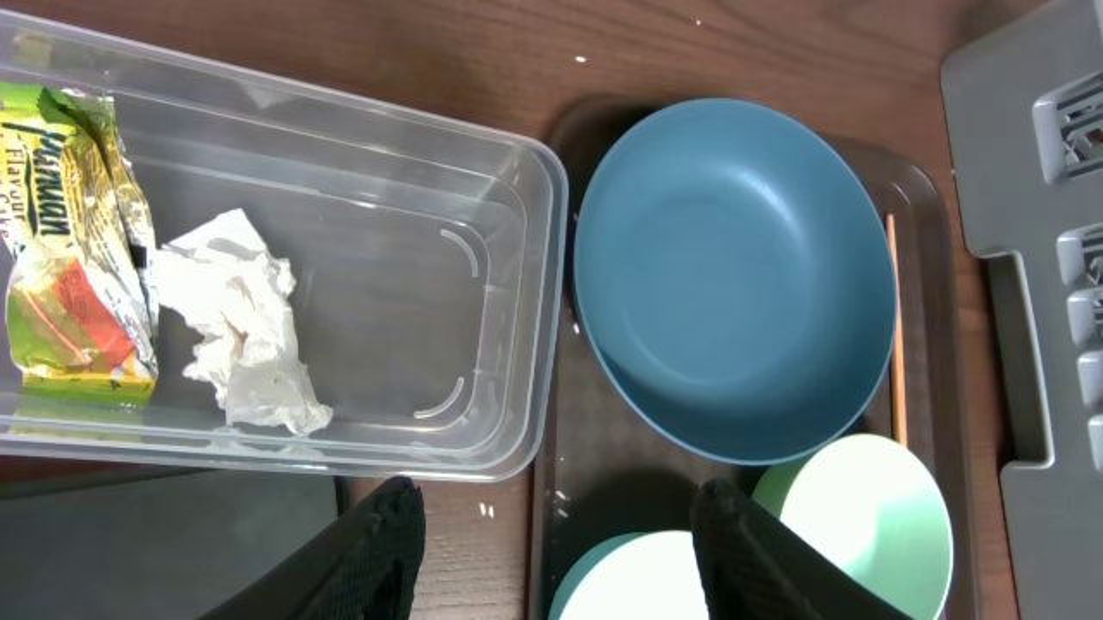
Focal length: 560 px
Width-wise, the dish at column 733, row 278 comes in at 19 cm.
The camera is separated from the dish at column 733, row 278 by 35 cm.
